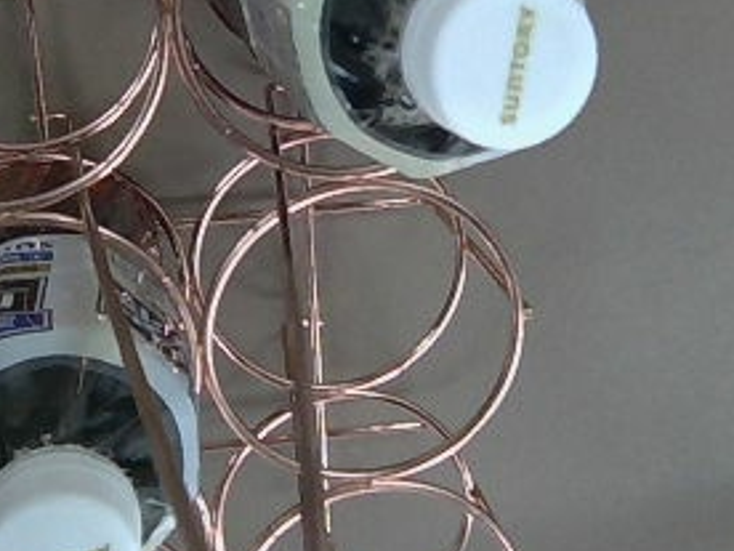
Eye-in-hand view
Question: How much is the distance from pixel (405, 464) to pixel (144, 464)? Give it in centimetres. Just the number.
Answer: 21.1

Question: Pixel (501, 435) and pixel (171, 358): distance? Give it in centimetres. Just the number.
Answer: 20.4

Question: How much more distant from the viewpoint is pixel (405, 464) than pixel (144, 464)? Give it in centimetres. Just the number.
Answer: 19.8

